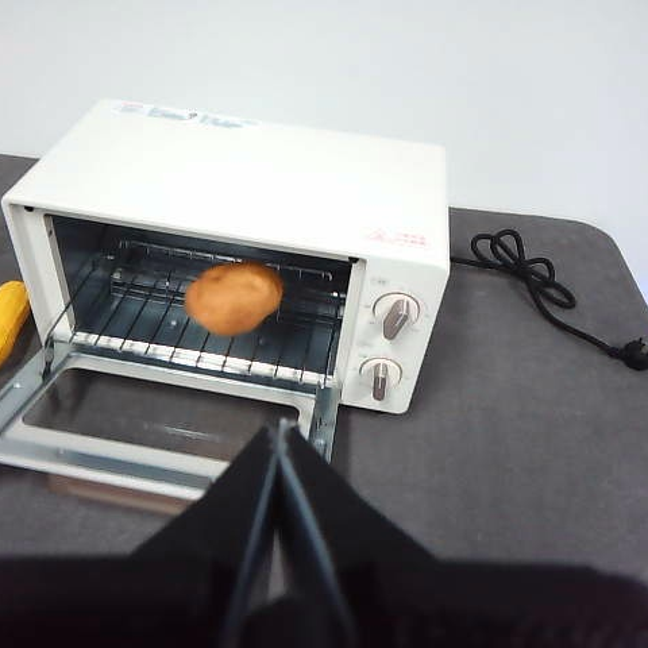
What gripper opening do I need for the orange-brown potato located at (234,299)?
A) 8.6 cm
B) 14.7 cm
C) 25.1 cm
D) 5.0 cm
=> A
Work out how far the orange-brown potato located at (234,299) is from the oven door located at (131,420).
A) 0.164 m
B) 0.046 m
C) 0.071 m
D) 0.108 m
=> A
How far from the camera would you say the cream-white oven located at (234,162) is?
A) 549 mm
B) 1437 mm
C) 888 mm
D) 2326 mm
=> A
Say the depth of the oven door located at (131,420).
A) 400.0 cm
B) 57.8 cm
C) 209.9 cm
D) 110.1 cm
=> B
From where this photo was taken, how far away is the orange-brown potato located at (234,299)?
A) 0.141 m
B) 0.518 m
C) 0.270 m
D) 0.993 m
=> B
